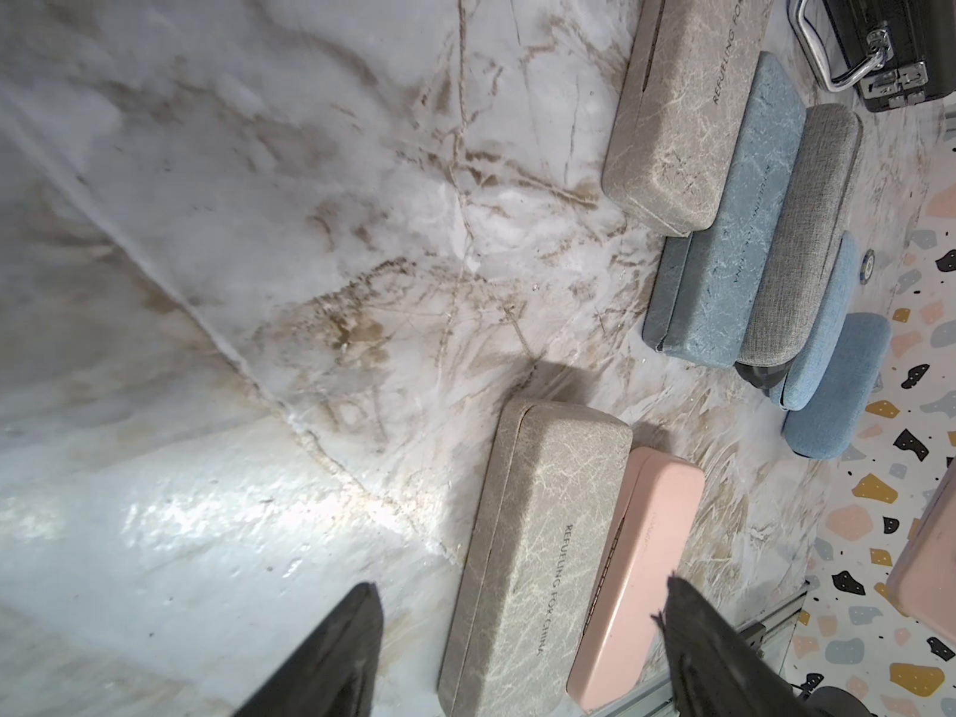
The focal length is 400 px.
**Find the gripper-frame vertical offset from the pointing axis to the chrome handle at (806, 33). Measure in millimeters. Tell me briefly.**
It's 159 millimeters up.

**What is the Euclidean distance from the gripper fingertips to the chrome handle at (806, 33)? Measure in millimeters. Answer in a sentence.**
Measured from the fingertips, the chrome handle at (806, 33) is 387 millimeters away.

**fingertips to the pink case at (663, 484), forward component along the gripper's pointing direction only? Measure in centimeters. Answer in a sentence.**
The fingertips would come level with the pink case at (663, 484) after a forward move of 13 centimeters.

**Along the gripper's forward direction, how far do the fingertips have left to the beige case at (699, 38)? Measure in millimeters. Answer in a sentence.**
Measured along the approach axis, the fingertips are short of the beige case at (699, 38) by 160 millimeters.

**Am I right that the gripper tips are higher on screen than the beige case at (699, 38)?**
No.

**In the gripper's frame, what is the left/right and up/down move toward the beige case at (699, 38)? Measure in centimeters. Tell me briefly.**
Move 8 centimeters to the right and 13 centimeters up.

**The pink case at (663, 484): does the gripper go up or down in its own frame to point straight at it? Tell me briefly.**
It's down.

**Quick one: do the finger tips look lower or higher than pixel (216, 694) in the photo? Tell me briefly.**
In the photo, the finger tips appear higher than pixel (216, 694).

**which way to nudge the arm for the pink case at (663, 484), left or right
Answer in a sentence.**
Relative to my fingers, the pink case at (663, 484) is on my right.

